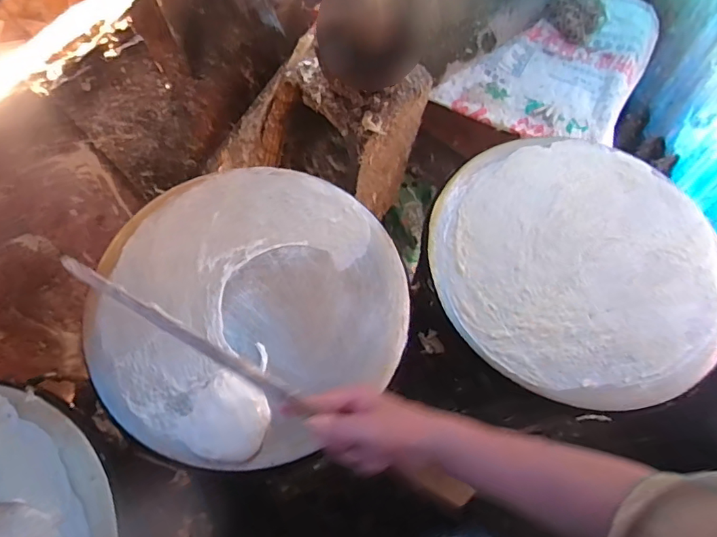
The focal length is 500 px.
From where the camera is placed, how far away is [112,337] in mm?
572

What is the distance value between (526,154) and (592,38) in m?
0.472

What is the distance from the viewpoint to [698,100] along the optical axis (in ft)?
3.748

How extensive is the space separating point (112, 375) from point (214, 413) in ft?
0.437

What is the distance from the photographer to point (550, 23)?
1003 millimetres

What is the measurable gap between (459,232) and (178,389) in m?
0.387

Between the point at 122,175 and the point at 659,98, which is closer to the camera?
the point at 122,175

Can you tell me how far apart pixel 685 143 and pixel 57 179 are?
1389 mm

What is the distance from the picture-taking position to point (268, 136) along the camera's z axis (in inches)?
33.05

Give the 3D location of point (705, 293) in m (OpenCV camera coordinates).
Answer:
(0.422, 0.031, 0.615)

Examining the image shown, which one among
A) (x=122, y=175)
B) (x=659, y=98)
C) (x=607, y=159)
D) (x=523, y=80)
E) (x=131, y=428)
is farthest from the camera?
(x=659, y=98)

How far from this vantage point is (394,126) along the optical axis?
84.4 centimetres

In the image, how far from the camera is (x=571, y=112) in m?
0.919

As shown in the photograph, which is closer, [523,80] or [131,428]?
[131,428]

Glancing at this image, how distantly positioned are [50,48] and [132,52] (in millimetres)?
104

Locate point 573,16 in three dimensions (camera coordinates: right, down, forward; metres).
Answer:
(0.422, -0.498, 0.989)

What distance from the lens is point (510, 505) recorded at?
46.6cm

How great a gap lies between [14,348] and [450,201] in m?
0.849

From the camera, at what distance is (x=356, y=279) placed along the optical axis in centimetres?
60.6

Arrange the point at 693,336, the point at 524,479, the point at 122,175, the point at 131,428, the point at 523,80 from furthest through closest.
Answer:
the point at 523,80
the point at 122,175
the point at 693,336
the point at 131,428
the point at 524,479

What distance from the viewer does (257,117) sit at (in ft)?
2.867

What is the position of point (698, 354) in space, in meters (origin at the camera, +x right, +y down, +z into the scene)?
(0.398, 0.101, 0.591)

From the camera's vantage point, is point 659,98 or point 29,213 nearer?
point 29,213
